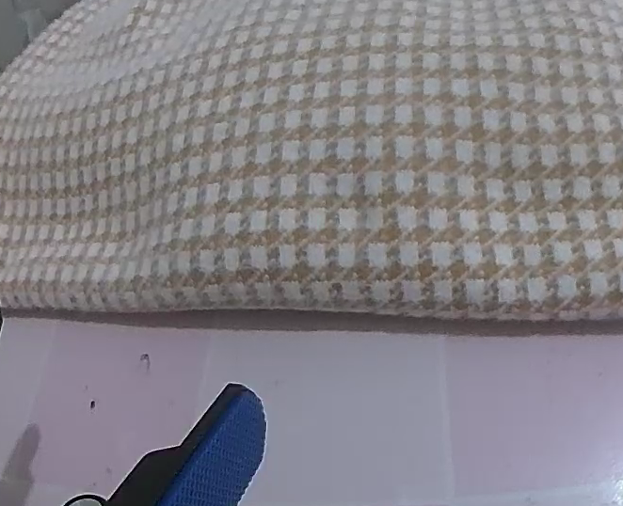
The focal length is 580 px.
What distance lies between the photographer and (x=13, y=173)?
0.299 meters

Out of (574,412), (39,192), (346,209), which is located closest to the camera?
(574,412)

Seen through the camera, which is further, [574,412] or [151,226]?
[151,226]

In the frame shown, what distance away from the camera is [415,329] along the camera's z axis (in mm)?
210

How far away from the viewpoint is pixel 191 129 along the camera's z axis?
25.1 centimetres

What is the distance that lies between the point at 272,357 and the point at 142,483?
0.137 metres

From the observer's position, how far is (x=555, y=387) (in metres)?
0.181

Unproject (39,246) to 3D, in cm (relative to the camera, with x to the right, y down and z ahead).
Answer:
(-14.2, -0.2, 27.5)

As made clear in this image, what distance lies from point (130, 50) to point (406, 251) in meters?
0.234

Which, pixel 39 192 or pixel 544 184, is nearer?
pixel 544 184

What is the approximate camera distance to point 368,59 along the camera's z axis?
0.235 meters

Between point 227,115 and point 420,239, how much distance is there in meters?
0.102

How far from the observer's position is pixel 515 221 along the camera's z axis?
200 mm

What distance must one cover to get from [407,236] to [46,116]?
0.750 feet

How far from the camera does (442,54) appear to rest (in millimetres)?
227

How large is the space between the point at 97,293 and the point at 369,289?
0.126m

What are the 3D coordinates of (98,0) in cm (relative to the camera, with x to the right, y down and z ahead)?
(-18.5, -19.2, 41.2)

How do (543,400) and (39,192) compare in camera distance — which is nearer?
(543,400)

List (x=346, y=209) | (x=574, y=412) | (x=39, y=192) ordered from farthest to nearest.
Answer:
(x=39, y=192)
(x=346, y=209)
(x=574, y=412)

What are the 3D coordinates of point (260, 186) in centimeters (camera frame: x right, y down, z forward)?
(-2.1, -2.6, 23.3)

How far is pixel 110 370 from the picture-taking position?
9.27 inches

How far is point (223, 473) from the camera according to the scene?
0.096m

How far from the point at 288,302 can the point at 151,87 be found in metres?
0.139
